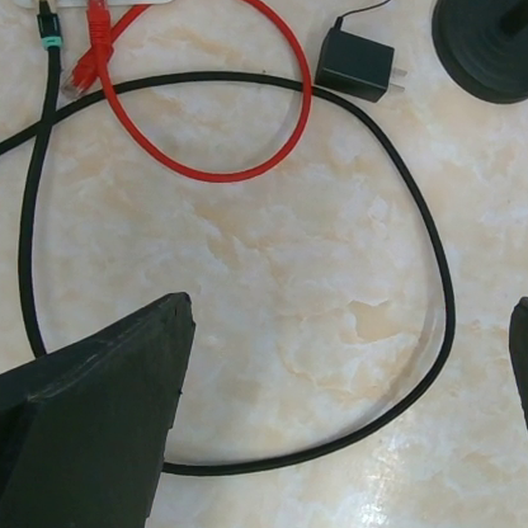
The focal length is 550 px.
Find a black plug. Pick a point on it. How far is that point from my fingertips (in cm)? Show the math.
Where the fingertips would meet: at (345, 311), depth ~ 14.9 cm
Black plug: at (353, 74), depth ~ 37.7 cm
Ahead = object depth - fingertip depth = 37.7 - 14.9 = 22.8 cm
Right of the fingertips ~ 0.6 cm
Down from the fingertips ~ -13.3 cm
Distance = sqrt(ahead**2 + right**2 + down**2) = sqrt(22.8**2 + 0.6**2 + (-13.3)**2) = 26.4 cm
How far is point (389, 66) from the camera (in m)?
0.386
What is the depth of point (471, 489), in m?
0.386
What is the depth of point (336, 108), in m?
0.397
